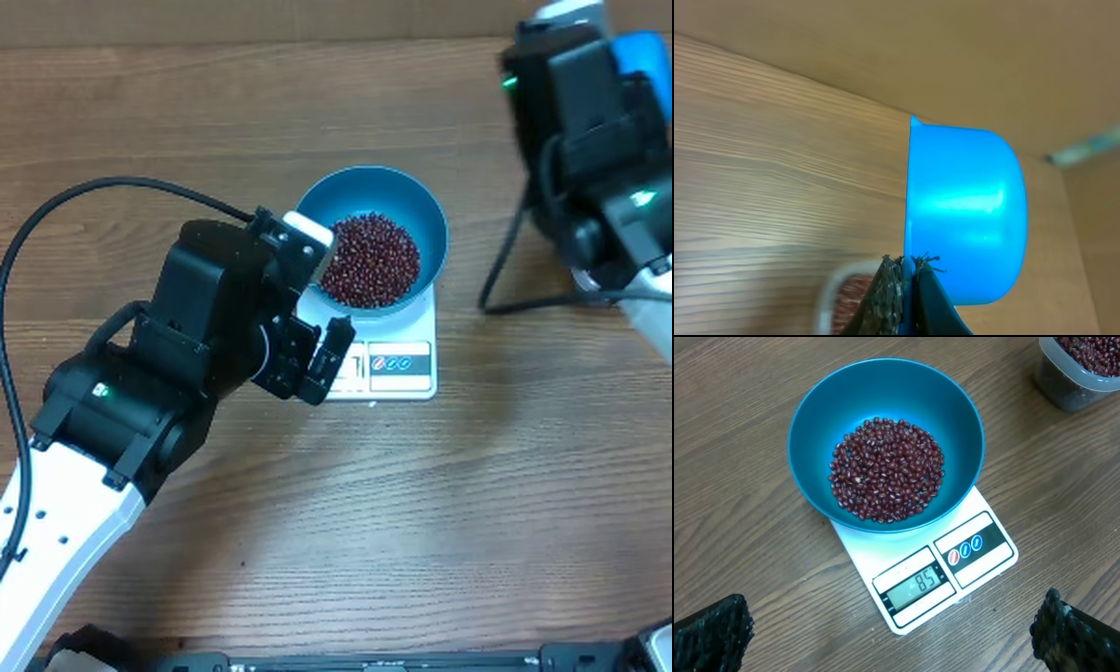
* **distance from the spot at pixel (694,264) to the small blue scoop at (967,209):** 13.0 in
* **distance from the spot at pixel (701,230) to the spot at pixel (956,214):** 13.1 in
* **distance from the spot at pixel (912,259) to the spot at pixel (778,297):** 12.2 in
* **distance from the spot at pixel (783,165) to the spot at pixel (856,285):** 7.1 in
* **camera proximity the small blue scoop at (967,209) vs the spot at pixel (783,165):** the small blue scoop at (967,209)
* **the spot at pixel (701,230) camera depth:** 13.2 in
